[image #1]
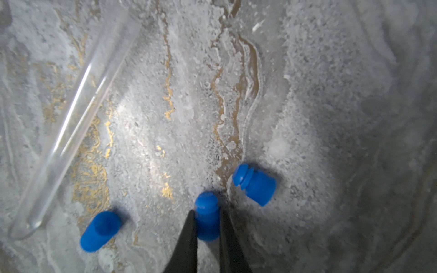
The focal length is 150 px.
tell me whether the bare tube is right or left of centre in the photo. Left.
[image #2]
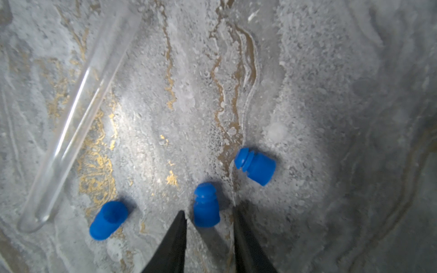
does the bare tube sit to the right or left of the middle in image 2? Left.
